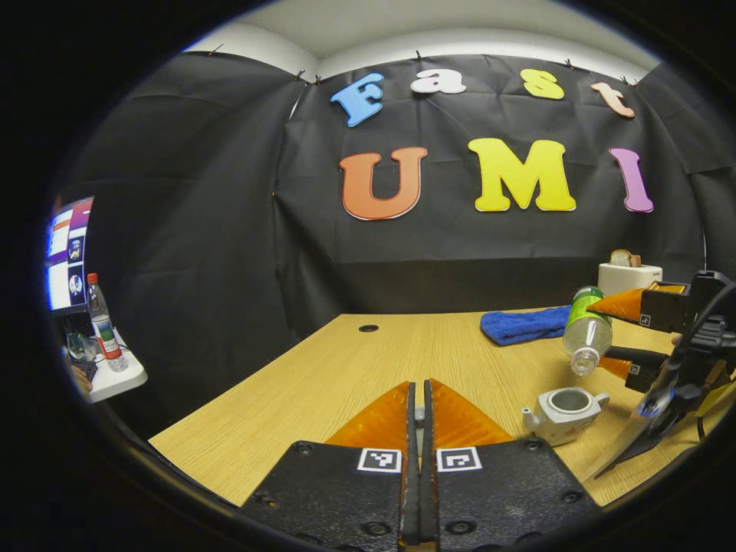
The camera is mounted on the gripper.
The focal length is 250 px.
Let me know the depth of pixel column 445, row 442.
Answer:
around 7.4 centimeters
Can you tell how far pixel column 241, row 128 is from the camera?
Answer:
around 65.4 centimeters
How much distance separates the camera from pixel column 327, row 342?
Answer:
around 53.6 centimeters
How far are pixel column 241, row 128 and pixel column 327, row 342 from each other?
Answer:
around 88.4 centimeters
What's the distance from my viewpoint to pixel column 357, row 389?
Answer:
around 32.6 centimeters
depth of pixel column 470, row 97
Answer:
around 59.4 centimeters
